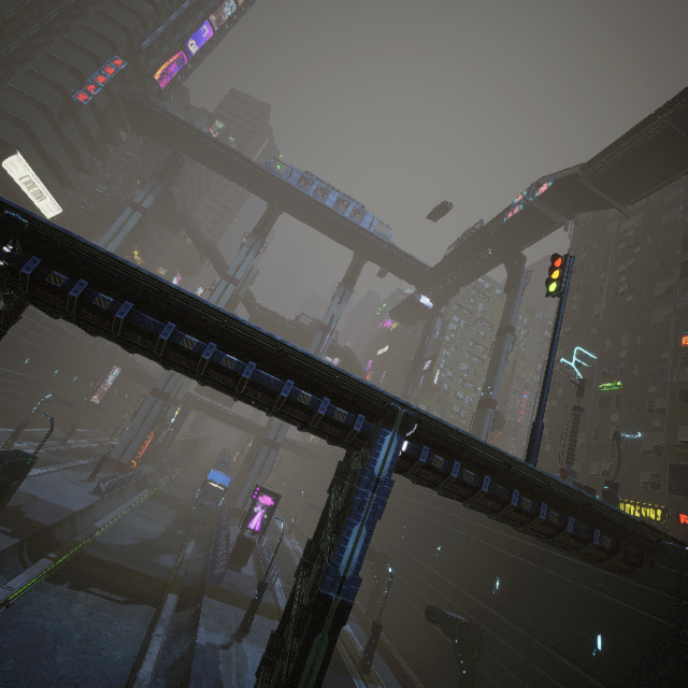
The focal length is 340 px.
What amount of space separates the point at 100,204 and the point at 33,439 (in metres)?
39.7

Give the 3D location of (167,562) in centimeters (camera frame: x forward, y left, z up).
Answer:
(2545, 1308, -1619)

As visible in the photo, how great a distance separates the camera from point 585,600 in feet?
51.5

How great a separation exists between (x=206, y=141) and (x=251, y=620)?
52697 mm

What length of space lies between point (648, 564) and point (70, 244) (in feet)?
79.5

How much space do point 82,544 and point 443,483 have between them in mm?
24112

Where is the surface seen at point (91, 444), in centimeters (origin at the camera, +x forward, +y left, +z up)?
(4866, 3566, -1422)

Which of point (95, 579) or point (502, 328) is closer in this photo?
point (95, 579)

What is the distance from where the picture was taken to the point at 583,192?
3066cm

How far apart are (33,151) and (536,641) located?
60.5m

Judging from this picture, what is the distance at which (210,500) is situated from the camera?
36.8 m

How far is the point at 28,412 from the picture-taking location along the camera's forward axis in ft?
129

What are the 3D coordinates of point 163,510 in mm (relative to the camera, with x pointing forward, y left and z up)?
(37500, 19629, -18105)

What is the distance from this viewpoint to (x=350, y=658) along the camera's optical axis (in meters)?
20.9

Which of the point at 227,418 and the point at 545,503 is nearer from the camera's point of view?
the point at 545,503

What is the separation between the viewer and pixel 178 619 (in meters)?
18.8

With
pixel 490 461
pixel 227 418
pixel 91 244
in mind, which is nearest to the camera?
pixel 91 244

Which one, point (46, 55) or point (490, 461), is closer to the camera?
point (490, 461)

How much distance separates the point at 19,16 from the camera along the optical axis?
118ft

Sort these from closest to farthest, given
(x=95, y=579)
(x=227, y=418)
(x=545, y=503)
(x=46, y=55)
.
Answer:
(x=545, y=503) < (x=95, y=579) < (x=46, y=55) < (x=227, y=418)

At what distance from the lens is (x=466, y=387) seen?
71375 millimetres

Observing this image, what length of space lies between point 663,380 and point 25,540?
44892mm

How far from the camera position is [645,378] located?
29.5m
